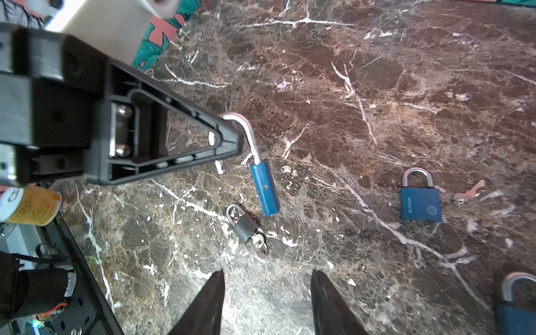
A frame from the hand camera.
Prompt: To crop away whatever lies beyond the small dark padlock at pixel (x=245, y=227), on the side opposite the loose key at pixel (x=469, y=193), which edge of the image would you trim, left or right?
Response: left

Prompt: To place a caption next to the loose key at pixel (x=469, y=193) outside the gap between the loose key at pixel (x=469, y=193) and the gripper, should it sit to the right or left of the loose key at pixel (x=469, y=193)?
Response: right

